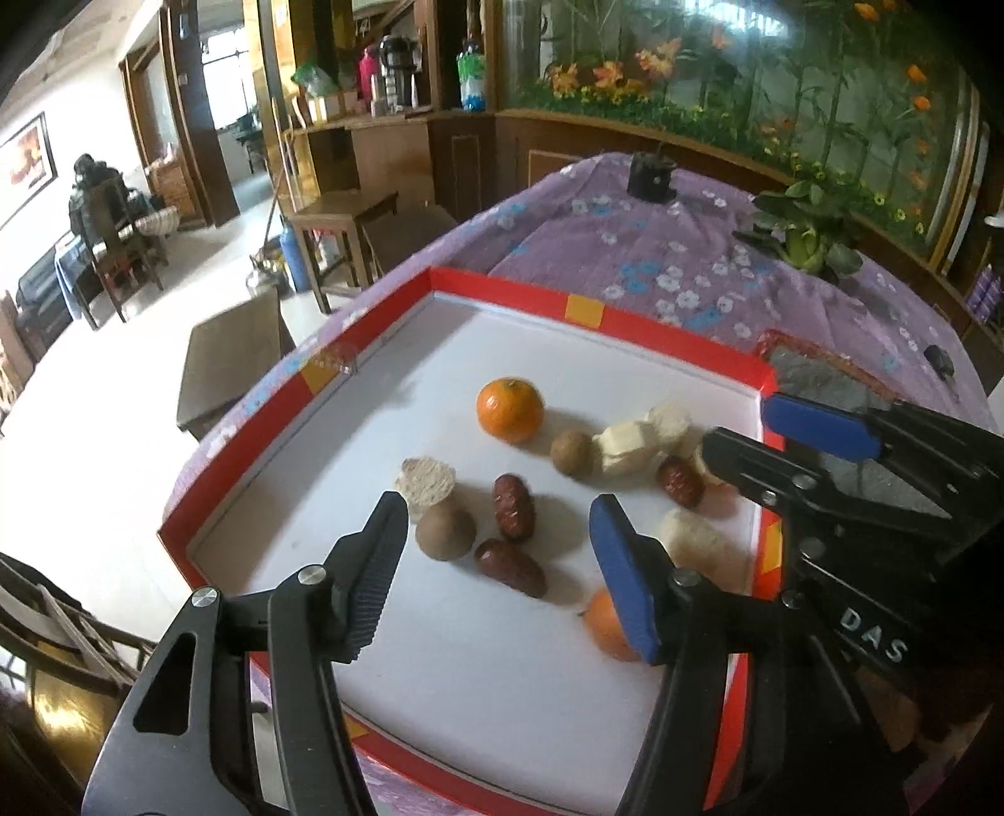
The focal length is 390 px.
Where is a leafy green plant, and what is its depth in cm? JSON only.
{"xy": [803, 222], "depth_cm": 31.3}
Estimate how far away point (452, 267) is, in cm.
31.7
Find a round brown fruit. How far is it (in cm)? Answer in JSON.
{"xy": [573, 445], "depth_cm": 16.9}
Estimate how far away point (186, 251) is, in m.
2.251
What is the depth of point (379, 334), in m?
0.251
